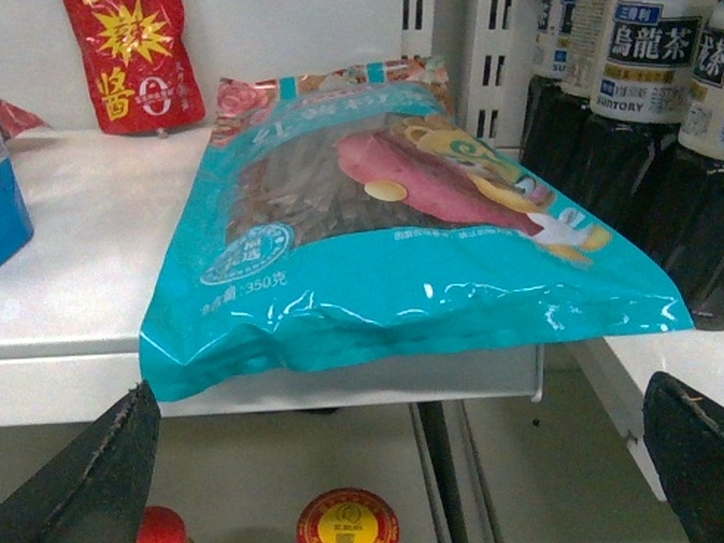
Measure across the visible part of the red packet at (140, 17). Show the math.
True span ≈ 8.9 cm
Edges: (77, 37), (181, 5)
Apparent span = √((181 - 77)² + (37 - 5)²) = 109 px
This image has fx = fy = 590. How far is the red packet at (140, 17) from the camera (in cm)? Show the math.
Depth = focal length × true span / apparent span = 590 × 8.9 / 109 = 48.2 cm
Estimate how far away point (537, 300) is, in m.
0.213
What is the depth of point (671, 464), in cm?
9.2
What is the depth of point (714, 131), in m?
0.292
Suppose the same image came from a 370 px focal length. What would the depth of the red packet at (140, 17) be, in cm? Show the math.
Depth = focal length × true span / apparent span = 370 × 8.9 / 109 = 30.2 cm
